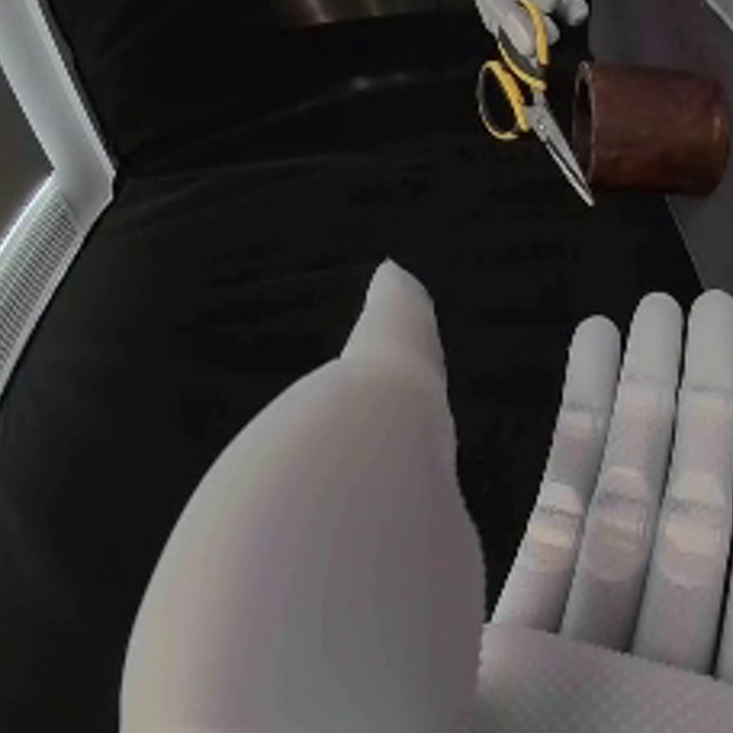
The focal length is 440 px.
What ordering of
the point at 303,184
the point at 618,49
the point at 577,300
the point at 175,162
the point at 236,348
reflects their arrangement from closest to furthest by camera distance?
the point at 618,49 < the point at 577,300 < the point at 236,348 < the point at 303,184 < the point at 175,162

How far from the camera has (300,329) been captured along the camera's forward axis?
3.034ft

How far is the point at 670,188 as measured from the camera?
273mm

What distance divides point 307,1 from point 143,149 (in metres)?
0.842

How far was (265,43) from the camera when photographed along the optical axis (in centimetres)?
133.5

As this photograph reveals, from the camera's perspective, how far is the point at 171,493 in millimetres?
821

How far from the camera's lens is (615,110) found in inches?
10.11

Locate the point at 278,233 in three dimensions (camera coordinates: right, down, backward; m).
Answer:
(-0.236, -0.279, -1.138)

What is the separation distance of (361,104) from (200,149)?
67.5 centimetres

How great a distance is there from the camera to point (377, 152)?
119.7cm

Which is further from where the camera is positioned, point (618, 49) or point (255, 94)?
point (255, 94)

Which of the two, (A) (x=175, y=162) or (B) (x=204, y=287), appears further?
(A) (x=175, y=162)

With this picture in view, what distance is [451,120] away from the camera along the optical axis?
1175 millimetres

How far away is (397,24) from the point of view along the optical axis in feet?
4.091

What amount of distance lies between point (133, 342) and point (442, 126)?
969 millimetres

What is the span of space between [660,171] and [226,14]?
1.456 metres

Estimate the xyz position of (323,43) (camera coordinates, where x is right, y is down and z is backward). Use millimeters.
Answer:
(-175, -849, -1325)

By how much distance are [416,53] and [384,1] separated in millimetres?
171

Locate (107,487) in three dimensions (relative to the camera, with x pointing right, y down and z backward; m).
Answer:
(-0.591, 0.198, -0.897)

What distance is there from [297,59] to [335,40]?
0.143 m

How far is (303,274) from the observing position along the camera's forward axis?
3.322 feet

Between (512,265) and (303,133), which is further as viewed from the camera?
(303,133)

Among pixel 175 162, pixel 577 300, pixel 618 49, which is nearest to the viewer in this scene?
pixel 618 49
